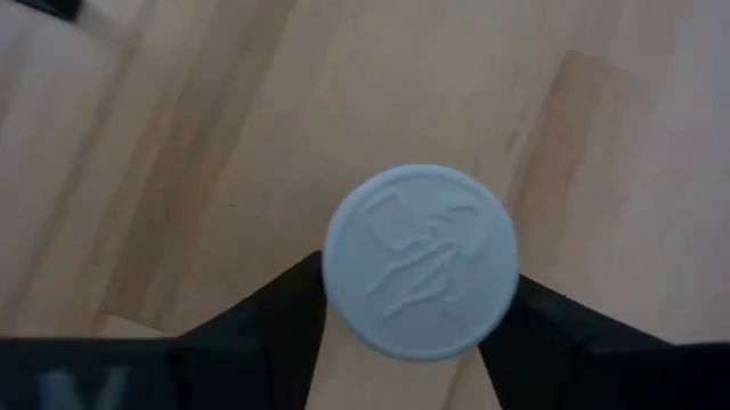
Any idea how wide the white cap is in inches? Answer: Roughly 1.5 in
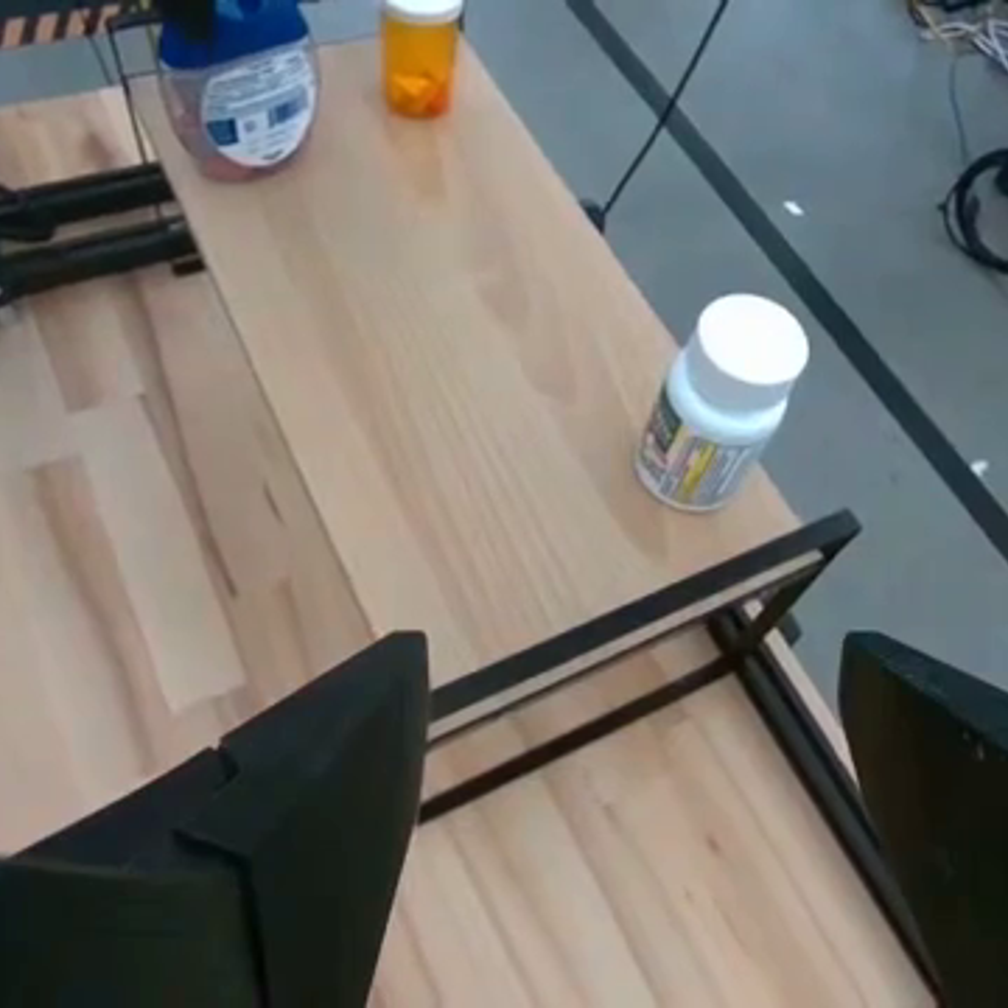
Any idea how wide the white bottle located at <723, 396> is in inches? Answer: Roughly 1.9 in
